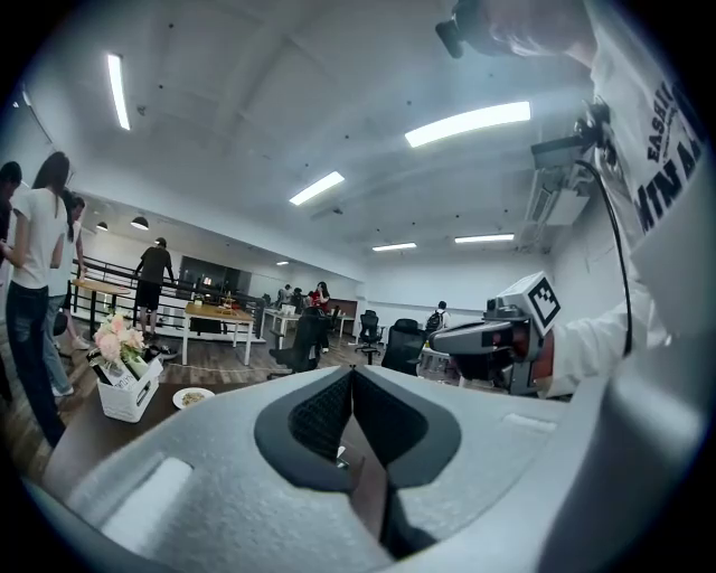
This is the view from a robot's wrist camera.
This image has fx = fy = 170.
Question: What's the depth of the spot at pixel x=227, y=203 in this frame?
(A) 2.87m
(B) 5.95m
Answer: A

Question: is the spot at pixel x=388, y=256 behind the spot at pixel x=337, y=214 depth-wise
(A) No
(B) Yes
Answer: B

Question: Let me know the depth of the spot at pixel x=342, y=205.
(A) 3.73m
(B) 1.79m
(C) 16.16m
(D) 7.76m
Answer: A

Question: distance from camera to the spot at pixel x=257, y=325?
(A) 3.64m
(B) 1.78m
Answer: A

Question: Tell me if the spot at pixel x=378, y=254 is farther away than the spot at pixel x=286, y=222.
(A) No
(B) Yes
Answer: B

